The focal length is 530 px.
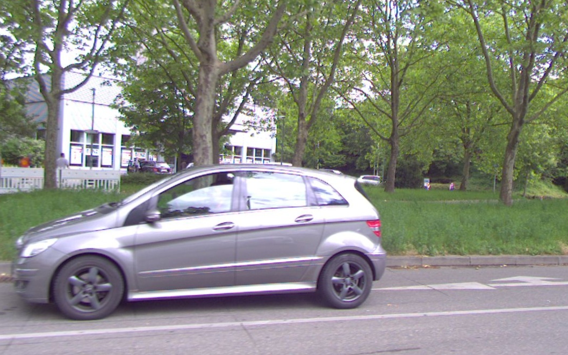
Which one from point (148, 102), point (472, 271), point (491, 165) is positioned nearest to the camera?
point (472, 271)

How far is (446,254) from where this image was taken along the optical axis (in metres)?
9.42

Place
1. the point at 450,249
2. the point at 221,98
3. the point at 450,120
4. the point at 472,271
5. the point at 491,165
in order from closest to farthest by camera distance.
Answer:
1. the point at 472,271
2. the point at 450,249
3. the point at 221,98
4. the point at 450,120
5. the point at 491,165

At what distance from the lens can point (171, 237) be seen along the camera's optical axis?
5473mm

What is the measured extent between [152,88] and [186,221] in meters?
26.5

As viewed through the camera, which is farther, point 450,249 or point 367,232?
point 450,249

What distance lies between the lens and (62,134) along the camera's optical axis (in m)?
42.2

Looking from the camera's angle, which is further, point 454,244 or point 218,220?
point 454,244

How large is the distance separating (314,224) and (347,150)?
72.6m

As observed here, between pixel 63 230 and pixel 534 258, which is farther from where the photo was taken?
pixel 534 258

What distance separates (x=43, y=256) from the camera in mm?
5124

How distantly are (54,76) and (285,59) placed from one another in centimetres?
1060

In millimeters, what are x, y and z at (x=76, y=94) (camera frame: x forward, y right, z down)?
(42812, -16547, -6339)

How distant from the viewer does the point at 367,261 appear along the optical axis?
613 cm

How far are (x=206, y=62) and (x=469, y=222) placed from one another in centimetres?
575

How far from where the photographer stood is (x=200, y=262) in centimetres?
556

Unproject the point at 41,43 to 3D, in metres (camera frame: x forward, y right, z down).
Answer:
(14.33, -6.45, -3.44)

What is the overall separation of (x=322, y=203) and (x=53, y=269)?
285 centimetres

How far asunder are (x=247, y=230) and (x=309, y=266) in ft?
2.80

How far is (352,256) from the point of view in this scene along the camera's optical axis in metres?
6.05

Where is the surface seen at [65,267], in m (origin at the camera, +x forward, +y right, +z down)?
(5.22, -2.12, 0.84)

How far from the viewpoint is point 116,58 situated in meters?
26.9

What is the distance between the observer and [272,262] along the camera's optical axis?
5.74m
